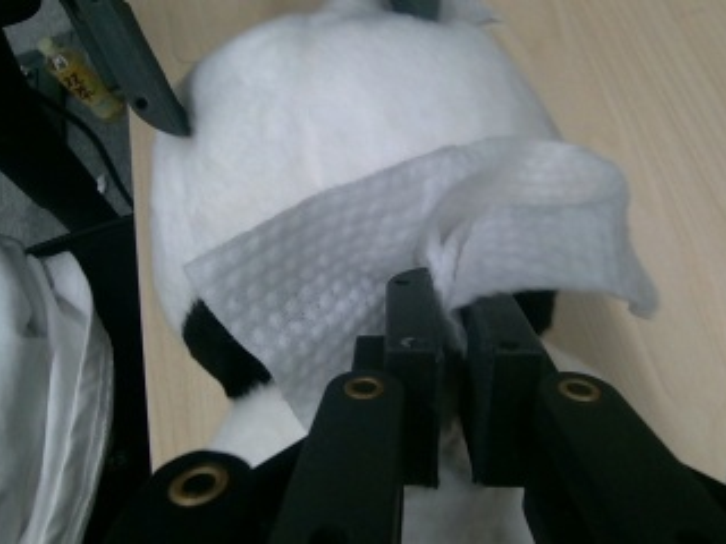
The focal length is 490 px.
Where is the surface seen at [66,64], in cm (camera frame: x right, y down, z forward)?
(-61.9, -43.6, 106.4)

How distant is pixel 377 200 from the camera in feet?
0.34

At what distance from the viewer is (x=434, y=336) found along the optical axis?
0.08 meters

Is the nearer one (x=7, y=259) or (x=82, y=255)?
(x=7, y=259)

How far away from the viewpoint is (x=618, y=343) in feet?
0.69

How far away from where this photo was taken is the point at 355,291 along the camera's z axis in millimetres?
113

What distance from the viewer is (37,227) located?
1.13 m

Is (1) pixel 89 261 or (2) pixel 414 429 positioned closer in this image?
(2) pixel 414 429

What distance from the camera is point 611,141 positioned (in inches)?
9.63

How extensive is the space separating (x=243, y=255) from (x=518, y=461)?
0.218 feet

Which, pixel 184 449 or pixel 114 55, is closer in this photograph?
pixel 114 55

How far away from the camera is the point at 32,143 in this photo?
0.44m

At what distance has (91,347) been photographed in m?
0.32

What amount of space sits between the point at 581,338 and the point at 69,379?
294mm

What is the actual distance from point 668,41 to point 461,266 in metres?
0.25

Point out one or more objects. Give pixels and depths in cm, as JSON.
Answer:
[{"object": "white embossed wet wipe", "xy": [389, 266], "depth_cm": 11.2}]

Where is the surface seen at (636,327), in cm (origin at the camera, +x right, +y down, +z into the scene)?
(12.2, 2.5, 21.2)

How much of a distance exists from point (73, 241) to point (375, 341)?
522 millimetres
